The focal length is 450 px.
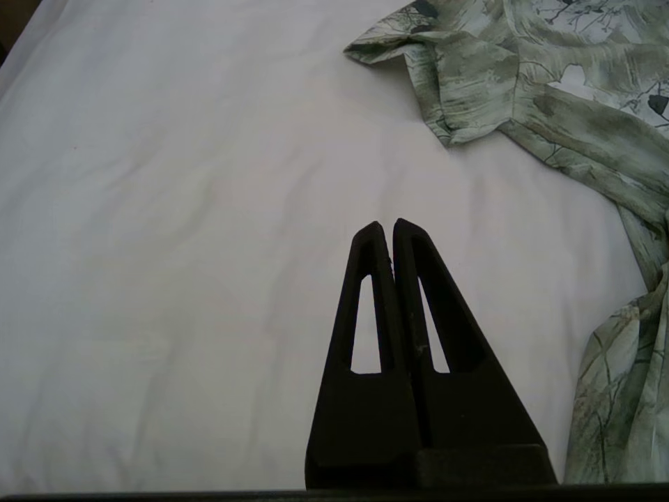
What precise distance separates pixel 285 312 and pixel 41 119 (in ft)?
0.91

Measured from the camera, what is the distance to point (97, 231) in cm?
32.8

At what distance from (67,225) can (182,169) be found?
90 mm

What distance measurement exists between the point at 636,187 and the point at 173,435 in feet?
1.11

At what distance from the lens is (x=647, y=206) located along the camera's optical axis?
292 mm

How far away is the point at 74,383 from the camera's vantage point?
27.8 centimetres

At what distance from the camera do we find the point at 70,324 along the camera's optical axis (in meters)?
0.30

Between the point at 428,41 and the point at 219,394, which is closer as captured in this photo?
the point at 219,394

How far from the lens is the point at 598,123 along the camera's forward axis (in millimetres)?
328

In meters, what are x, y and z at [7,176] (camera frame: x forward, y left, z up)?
(0.355, 0.253, 0.057)

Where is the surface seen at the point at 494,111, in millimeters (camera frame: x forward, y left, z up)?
(352, -126, 109)

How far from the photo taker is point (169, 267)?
0.31 meters

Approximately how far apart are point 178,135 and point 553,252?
0.30 metres

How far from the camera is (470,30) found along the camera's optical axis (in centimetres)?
40.6

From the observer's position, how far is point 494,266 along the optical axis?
0.977ft

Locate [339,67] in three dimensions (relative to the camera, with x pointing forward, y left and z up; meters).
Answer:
(0.402, -0.004, 0.163)

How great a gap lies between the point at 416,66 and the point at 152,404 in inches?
12.52

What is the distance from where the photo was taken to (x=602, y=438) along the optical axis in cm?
23.2

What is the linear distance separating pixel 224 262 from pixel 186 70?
0.20m
